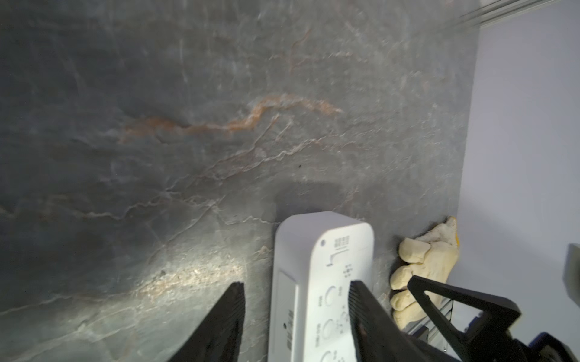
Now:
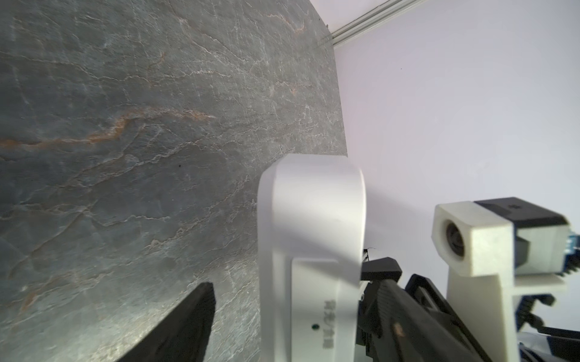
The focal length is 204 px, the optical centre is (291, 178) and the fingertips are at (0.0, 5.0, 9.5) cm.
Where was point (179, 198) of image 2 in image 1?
[293, 203]
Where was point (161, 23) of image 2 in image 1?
out of view
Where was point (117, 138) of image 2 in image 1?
[252, 128]
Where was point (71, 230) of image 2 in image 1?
[200, 224]
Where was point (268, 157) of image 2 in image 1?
[382, 165]
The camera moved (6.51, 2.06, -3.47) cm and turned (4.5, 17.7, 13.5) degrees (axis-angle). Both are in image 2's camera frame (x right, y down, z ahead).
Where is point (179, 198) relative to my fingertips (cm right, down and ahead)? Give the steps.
In image 1: (293, 203)
Lens distortion: small
Corrected for the turn = (293, 203) rotated by (-4.5, -17.7, -13.5) degrees = (237, 227)
Disparity in x = 237 - 179 = 58 px
Pixels from centre = 237 - 291 = -54 px
Depth = (focal length * move right - pixels from centre * move ahead) / disparity = (204 * 6.51 - (-54) * (-3.47)) / 58 = (1328.04 - 187.38) / 58 = 1140.66 / 58 = 19.7 cm
Right of the camera ~ -10.9 cm
Down from the camera ~ 1.8 cm
From the fingertips = (right, down, depth) - fingertips = (-10.9, 1.8, 19.7) - (0.0, 5.0, 9.5) = (-10.9, -3.2, 10.2) cm
Would the fingertips close on that exact spot? no
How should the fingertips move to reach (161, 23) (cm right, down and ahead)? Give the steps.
In image 1: out of view, so can't triangulate
Estimated depth ~ 20.9 cm
Right of the camera ~ -13.4 cm
Down from the camera ~ -15.0 cm
From the fingertips = (right, down, depth) - fingertips = (-13.4, -15.0, 20.9) - (0.0, 5.0, 9.5) = (-13.4, -20.0, 11.4) cm
Would the fingertips close on that exact spot? no
